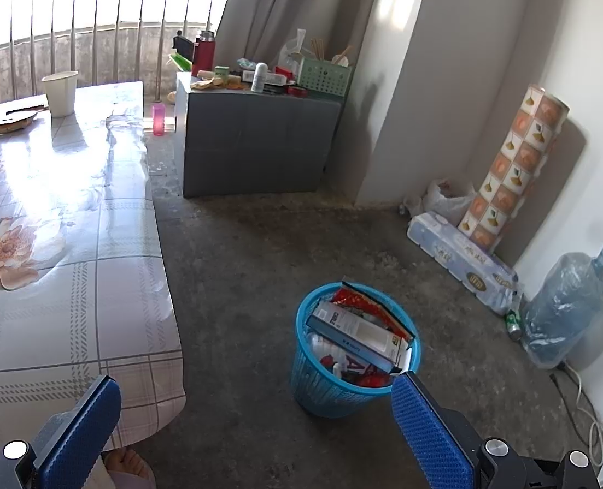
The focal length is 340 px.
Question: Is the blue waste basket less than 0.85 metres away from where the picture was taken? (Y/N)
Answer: Y

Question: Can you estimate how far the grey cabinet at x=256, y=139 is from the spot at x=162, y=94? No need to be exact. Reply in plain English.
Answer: Measured in 3D, the distance from the spot at x=162, y=94 to the grey cabinet at x=256, y=139 is 1.4 metres.

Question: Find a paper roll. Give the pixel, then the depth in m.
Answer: x=518, y=162, 1.1 metres

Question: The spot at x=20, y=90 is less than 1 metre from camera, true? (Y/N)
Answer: N

